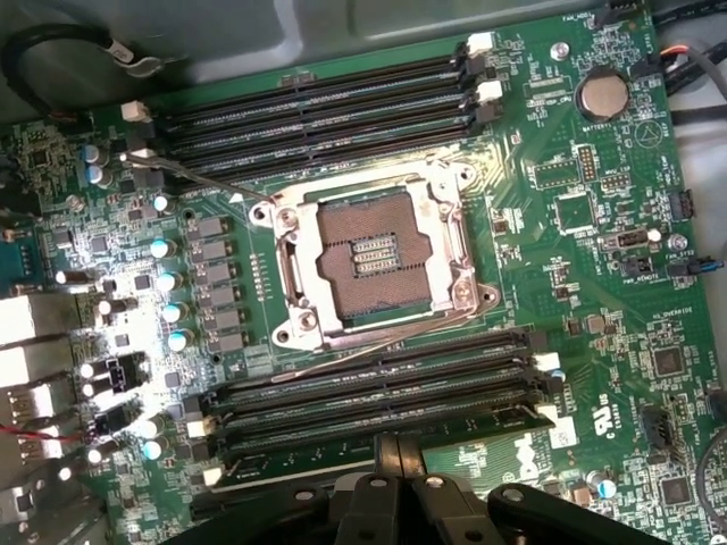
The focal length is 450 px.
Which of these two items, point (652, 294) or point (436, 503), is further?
point (652, 294)

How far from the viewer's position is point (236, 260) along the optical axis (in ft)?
0.669

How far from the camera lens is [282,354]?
0.669ft

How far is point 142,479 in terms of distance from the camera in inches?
8.08

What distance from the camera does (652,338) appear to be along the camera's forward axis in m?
0.201

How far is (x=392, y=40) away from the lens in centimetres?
19.8

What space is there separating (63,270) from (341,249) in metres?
0.130

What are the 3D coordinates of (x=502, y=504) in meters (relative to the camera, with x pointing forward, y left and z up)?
(0.095, -0.030, -0.048)

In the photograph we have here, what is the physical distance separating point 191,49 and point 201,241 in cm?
8.1

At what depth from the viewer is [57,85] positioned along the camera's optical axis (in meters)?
0.185

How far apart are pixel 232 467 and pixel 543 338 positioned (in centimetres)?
14.2

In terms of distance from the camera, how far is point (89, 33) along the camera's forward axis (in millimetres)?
158

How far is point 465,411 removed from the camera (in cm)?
20.0

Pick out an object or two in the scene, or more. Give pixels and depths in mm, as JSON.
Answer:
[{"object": "metal CPU socket", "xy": [375, 256], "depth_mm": 202}]

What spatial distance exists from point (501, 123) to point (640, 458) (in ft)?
0.542

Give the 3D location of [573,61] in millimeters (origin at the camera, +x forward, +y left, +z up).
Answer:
(201, -96, 98)

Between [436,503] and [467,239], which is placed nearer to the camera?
[436,503]

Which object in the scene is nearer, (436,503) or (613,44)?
(436,503)
